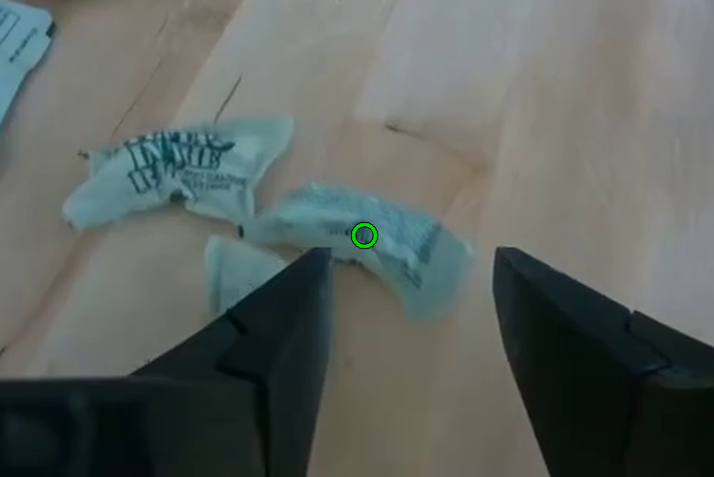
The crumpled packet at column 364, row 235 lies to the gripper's left.
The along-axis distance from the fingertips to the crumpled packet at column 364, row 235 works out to 1.3 cm.
